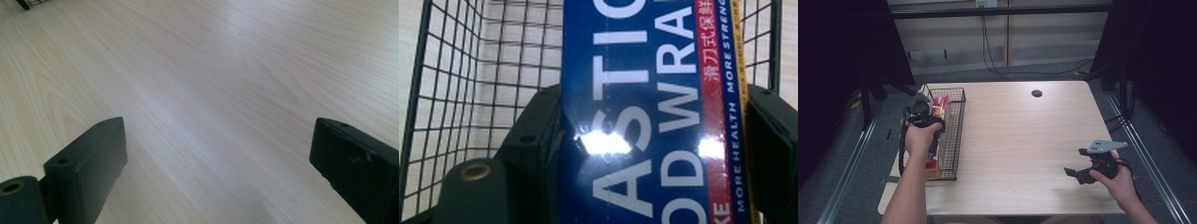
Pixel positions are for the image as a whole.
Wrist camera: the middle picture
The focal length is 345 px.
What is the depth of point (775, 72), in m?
0.147
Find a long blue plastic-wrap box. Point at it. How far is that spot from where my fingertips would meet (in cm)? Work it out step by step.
Where the fingertips would meet: pixel (649, 107), depth ≈ 11.2 cm
Long blue plastic-wrap box: pixel (655, 96), depth ≈ 8.1 cm
Ahead = object depth − fingertip depth = 8.1 − 11.2 = -3.1 cm
Right of the fingertips ≈ -0.2 cm
Down from the fingertips ≈ -0.4 cm
Straight-line distance = √(ahead² + right² + down²) = √((-3.1)² + (-0.2)² + (-0.4)²) = 3.1 cm
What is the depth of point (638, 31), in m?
0.085
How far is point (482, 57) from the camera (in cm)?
21.3
